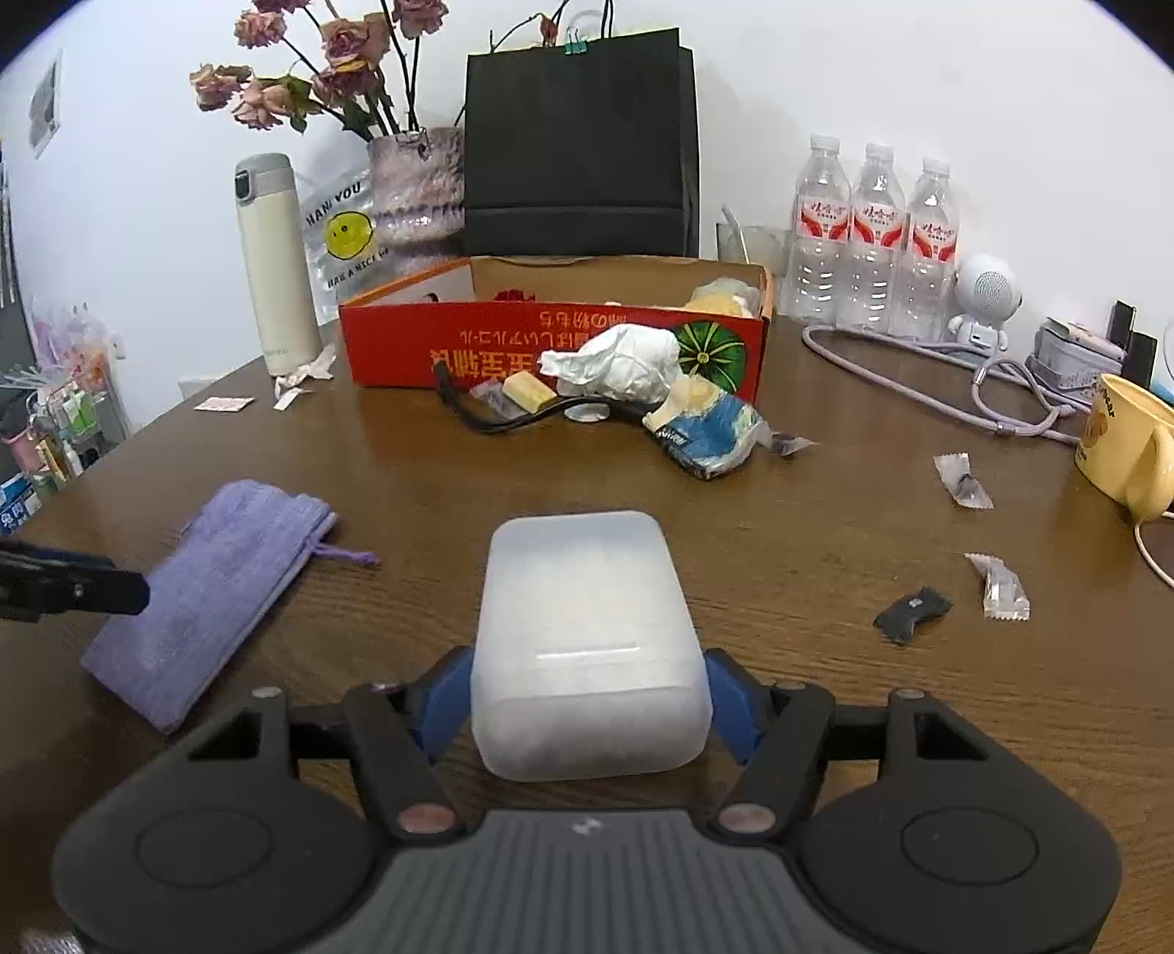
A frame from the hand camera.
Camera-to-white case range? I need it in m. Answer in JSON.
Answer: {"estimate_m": 0.120}
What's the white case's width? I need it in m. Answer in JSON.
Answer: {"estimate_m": 0.052}
